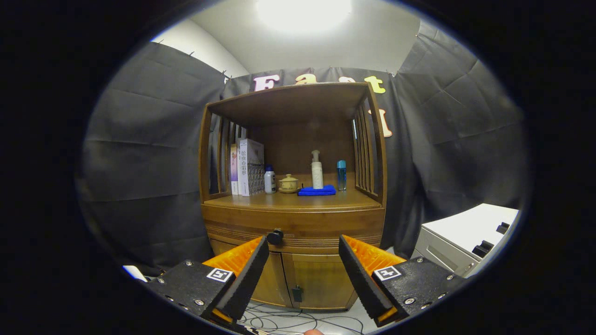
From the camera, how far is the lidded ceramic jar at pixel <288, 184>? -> Estimated at 0.60 metres.
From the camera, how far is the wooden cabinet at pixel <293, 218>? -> Estimated at 0.36 metres.
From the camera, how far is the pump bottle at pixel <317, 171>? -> Estimated at 0.62 metres.
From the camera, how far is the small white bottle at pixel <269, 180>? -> Estimated at 0.60 metres.
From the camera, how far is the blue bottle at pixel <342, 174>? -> Estimated at 0.60 metres.
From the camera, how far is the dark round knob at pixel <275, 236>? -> Estimated at 0.34 metres.
